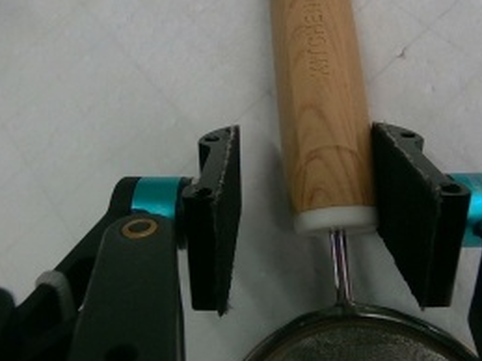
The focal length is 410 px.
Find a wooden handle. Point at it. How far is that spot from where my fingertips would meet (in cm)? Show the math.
Where the fingertips would meet: pixel (296, 168), depth ≈ 11.2 cm
Wooden handle: pixel (322, 110), depth ≈ 9.4 cm
Forward = object depth - fingertip depth = 9.4 - 11.2 = -1.8 cm
Right of the fingertips ≈ 0.5 cm
Down from the fingertips ≈ -1.4 cm
Straight-line distance = √(forward² + right² + down²) = √((-1.8)² + 0.5² + (-1.4)²) = 2.3 cm
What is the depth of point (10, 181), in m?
0.131
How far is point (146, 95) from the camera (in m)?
0.130
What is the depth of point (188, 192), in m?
0.069
